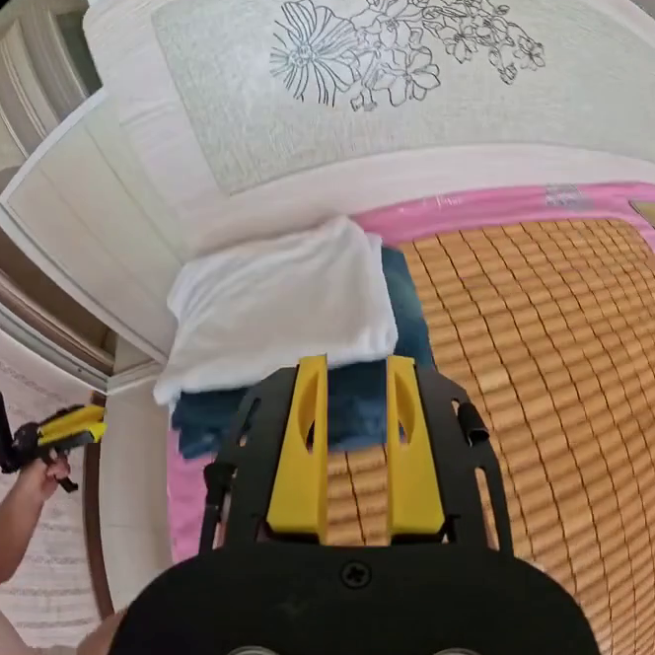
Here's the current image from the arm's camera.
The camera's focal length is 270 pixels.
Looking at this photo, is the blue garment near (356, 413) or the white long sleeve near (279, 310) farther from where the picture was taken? From the camera's viewpoint, the farther of the blue garment near (356, 413) and the white long sleeve near (279, 310) is the white long sleeve.
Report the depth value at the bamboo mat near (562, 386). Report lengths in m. The bamboo mat near (562, 386) sits 0.213 metres from the camera.
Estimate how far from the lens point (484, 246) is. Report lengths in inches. From the lens, point (484, 246) is about 13.2 inches away.
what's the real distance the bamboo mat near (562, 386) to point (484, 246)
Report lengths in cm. The segment joining the bamboo mat near (562, 386) and point (484, 246) has a length of 21.6 centimetres.
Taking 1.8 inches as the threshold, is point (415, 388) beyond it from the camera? Yes
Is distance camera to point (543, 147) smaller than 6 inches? No
